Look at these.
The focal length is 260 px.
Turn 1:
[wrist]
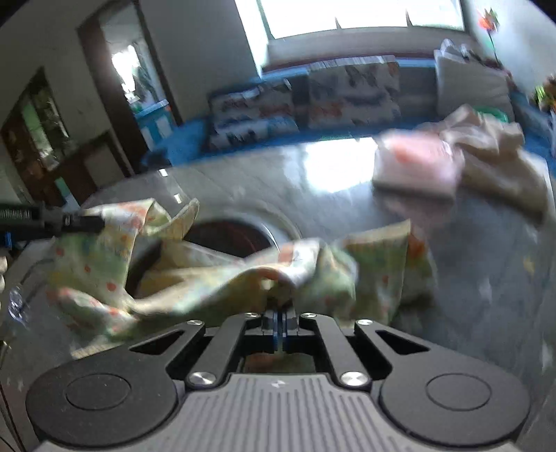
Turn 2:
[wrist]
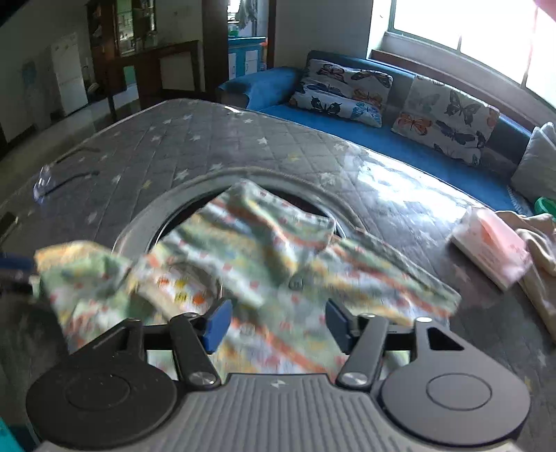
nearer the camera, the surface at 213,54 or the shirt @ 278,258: The shirt @ 278,258
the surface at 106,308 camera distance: 21.2 cm
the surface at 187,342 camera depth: 7.3 cm
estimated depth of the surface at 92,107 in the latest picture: 313.7 cm
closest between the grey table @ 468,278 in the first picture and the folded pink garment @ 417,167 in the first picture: The grey table
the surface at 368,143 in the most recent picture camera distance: 124.5 cm
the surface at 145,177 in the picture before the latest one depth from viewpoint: 62.3 cm
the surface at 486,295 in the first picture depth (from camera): 18.0 cm
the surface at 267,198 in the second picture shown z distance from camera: 34.3 cm
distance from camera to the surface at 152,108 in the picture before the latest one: 301.2 cm
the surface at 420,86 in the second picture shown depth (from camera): 124.4 cm
